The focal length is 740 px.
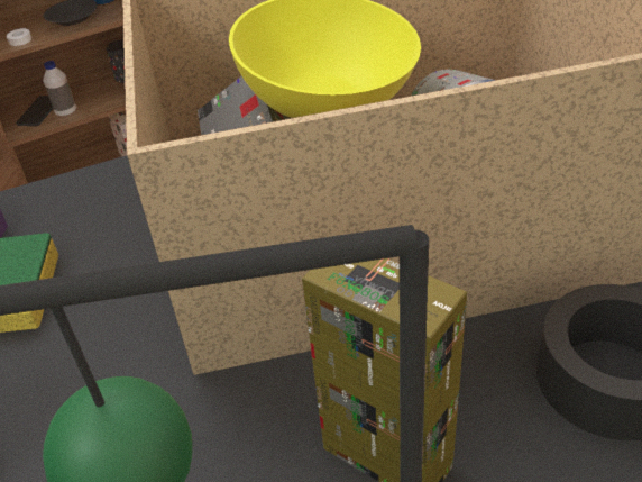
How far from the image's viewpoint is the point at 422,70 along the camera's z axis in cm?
80.8

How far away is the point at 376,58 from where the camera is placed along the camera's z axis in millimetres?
687

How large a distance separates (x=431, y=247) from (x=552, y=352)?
0.115 m

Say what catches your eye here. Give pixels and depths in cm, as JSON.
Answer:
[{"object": "bowl", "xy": [323, 52], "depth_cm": 70.4}, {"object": "box", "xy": [370, 369], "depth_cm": 44.0}, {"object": "ball", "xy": [118, 452], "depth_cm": 24.3}]

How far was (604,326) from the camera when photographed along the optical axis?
0.590 m

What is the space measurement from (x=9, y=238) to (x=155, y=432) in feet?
1.715

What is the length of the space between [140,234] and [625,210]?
448 millimetres

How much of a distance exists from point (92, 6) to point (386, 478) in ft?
6.170

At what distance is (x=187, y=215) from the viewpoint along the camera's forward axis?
0.499 meters

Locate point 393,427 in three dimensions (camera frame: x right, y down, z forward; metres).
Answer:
(0.045, 0.116, 0.464)

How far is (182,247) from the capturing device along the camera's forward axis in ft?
1.692

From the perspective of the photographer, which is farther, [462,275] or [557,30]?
[557,30]

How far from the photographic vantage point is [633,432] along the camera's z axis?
526 millimetres

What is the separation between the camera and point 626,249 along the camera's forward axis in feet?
2.022

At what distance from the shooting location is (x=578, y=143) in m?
0.531

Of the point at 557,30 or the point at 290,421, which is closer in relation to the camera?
the point at 290,421

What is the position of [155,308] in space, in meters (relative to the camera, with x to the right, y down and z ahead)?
(-0.150, 0.061, 0.665)
